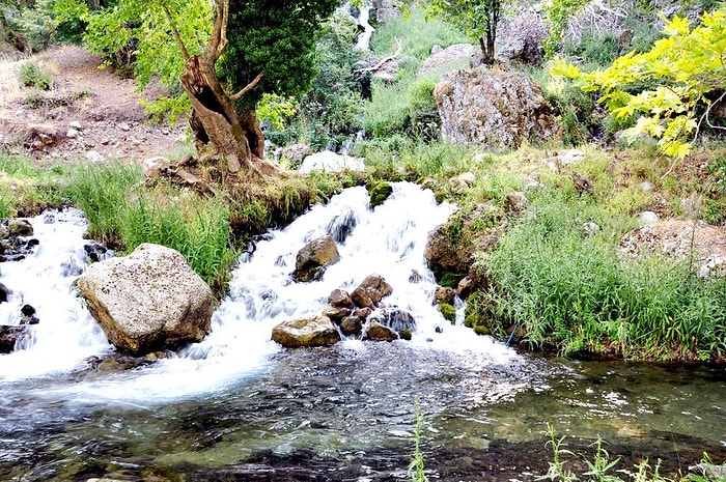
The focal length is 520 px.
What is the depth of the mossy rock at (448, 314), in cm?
741.0
